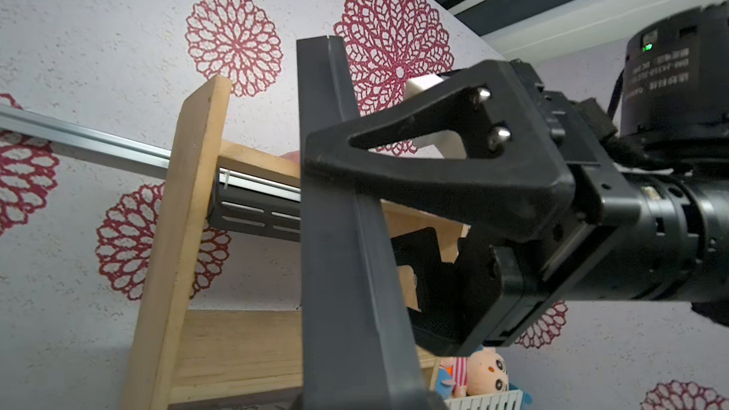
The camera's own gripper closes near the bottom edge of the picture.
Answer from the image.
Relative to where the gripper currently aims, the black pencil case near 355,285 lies 1 cm to the left and 4 cm up.
